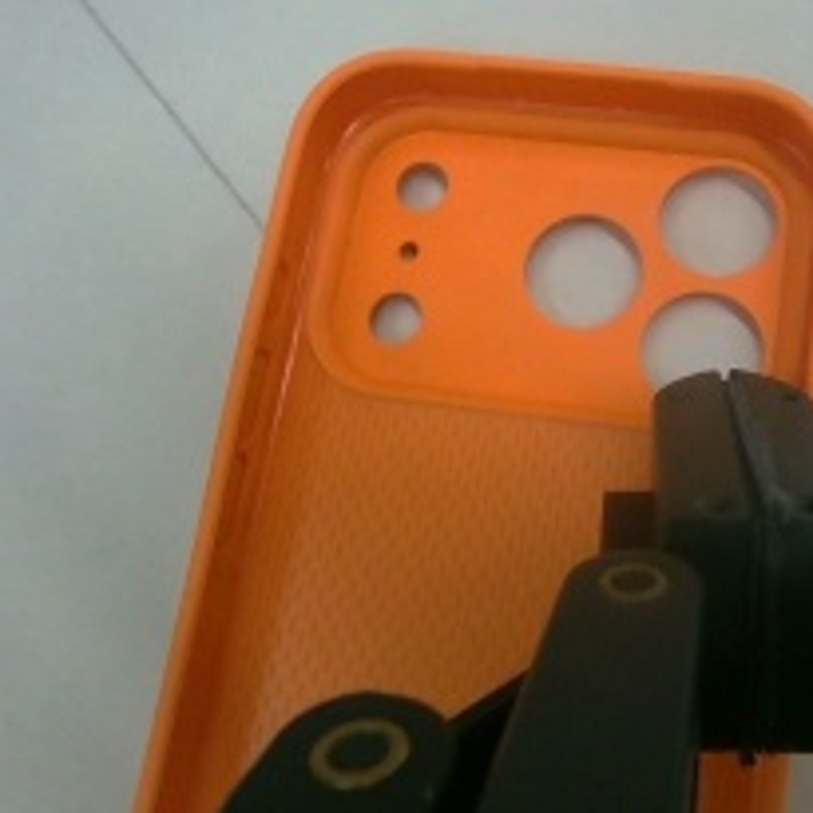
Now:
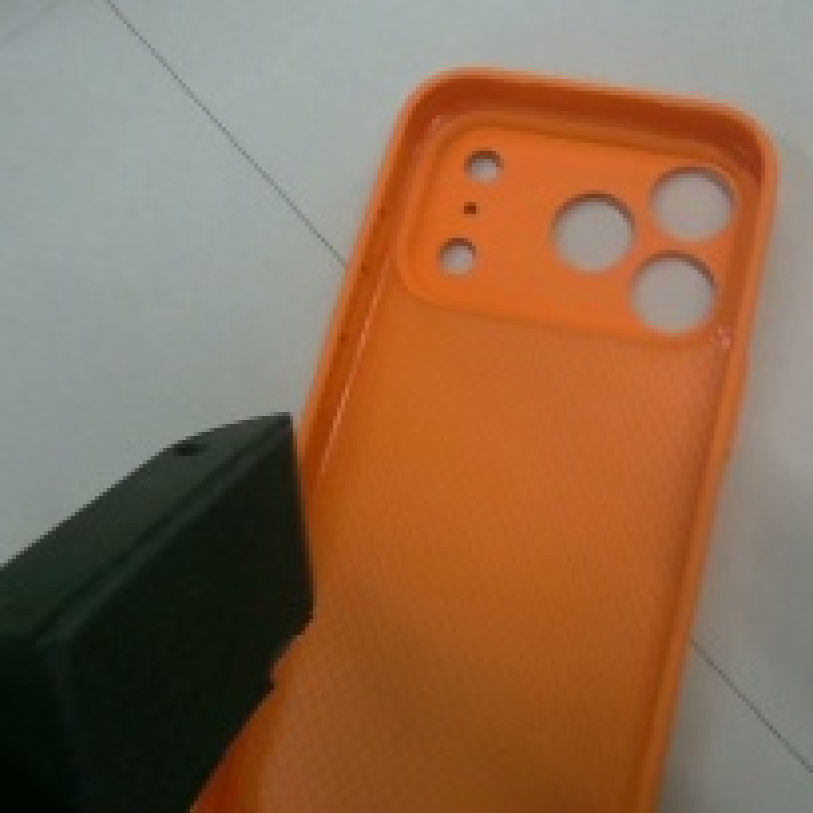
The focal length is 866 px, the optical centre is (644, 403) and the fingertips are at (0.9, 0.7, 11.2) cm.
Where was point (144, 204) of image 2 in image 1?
[71, 237]
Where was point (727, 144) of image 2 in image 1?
[763, 135]
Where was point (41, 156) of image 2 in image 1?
out of view
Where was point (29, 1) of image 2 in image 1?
out of view
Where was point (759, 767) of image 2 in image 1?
out of view
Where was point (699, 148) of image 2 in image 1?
[725, 142]
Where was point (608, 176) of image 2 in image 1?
[600, 190]
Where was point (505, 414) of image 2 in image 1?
[482, 548]
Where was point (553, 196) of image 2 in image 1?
[524, 224]
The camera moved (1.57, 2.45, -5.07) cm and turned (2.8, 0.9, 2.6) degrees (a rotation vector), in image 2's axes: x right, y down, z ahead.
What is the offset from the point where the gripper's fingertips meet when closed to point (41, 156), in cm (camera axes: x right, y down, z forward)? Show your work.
In image 1: out of view, so can't triangulate
Depth ≈ 18.7 cm
Right of the camera ≈ -13.2 cm
Down from the camera ≈ -5.4 cm
Offset = (right, down, depth) - fingertips = (-13.2, -5.4, 18.7) - (0.9, 0.7, 11.2) = (-14.1, -6.1, 7.5) cm
Would closing now pinch that exact spot? no
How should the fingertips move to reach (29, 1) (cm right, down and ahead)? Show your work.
In image 1: out of view, so can't triangulate
Depth ≈ 19.9 cm
Right of the camera ≈ -14.3 cm
Down from the camera ≈ -9.3 cm
Offset = (right, down, depth) - fingertips = (-14.3, -9.3, 19.9) - (0.9, 0.7, 11.2) = (-15.2, -10.0, 8.7) cm
Would closing now pinch that exact spot? no
